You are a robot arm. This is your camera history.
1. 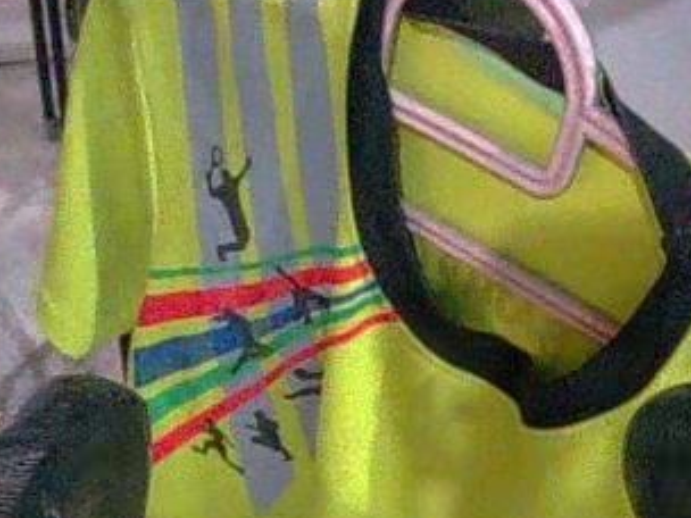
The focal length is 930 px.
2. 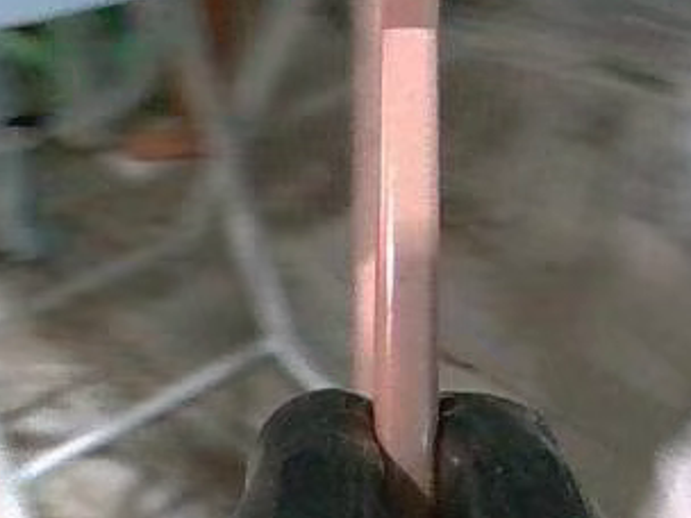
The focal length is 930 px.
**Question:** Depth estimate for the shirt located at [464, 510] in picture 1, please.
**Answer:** 370 mm

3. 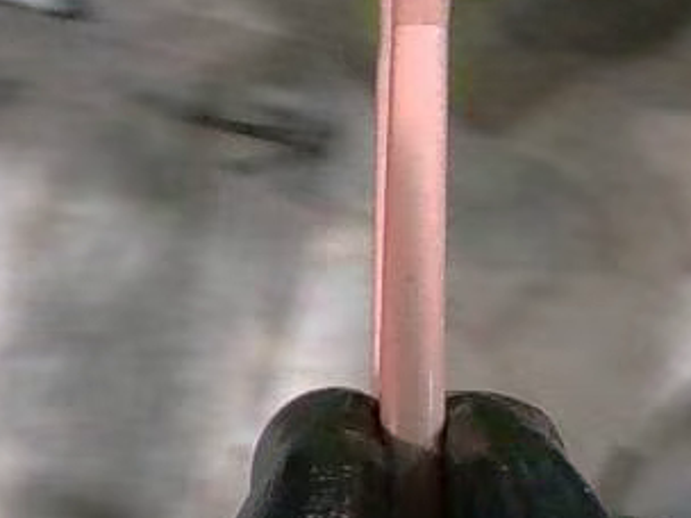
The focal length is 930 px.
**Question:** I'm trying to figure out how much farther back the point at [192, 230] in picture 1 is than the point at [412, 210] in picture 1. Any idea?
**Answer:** 67 mm

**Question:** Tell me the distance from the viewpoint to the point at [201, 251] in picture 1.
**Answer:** 399 mm

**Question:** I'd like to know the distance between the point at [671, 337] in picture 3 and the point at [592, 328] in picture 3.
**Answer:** 79 mm

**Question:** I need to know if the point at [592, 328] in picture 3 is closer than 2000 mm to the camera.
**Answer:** yes

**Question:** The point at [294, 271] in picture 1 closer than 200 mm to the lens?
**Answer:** no

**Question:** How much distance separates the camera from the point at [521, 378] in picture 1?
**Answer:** 327 mm

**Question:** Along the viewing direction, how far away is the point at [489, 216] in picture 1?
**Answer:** 311 mm

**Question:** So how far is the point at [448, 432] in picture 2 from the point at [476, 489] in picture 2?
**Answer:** 9 mm

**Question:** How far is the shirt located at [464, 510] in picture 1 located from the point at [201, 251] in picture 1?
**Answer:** 155 mm

